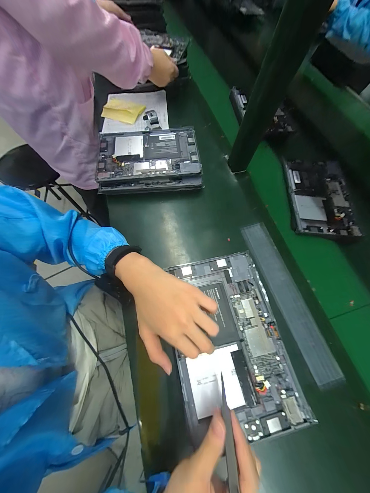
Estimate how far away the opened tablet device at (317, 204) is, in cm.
43.3
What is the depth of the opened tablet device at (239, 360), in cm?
25.9
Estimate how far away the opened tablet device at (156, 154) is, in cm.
42.1
